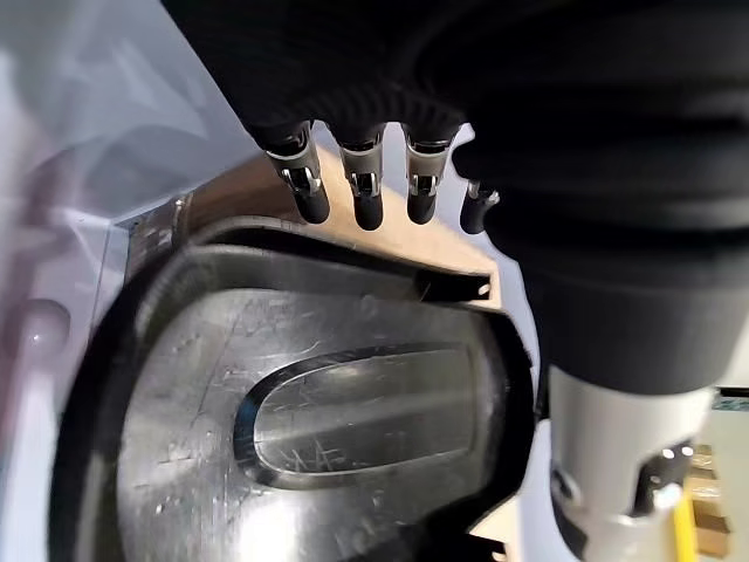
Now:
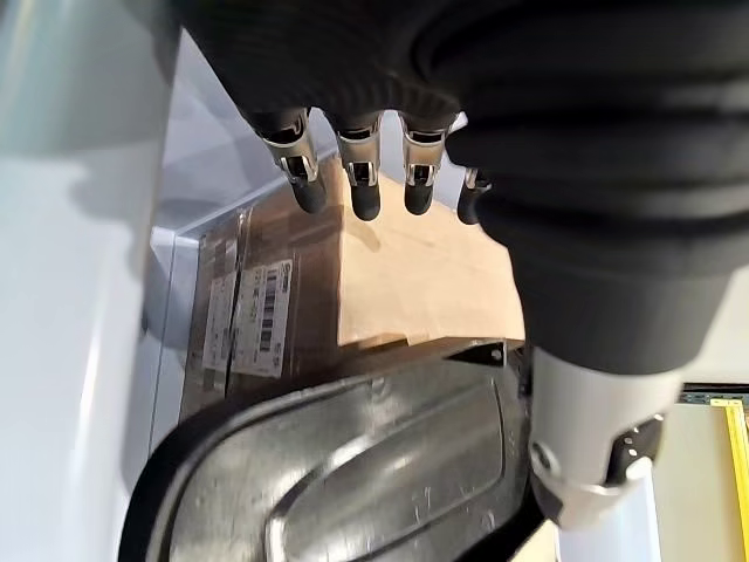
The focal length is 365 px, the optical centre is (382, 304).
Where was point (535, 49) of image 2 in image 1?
on the gripper
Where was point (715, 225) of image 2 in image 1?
on the gripper
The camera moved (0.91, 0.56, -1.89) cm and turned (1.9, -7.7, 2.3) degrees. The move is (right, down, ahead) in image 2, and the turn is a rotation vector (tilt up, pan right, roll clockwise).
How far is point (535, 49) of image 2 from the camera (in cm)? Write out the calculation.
Match in image 1: it moves with the camera, so can't triangulate
Depth by eye ≈ 4.8 cm
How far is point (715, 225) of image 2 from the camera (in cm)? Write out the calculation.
Match in image 1: it moves with the camera, so can't triangulate
Depth by eye ≈ 4.6 cm
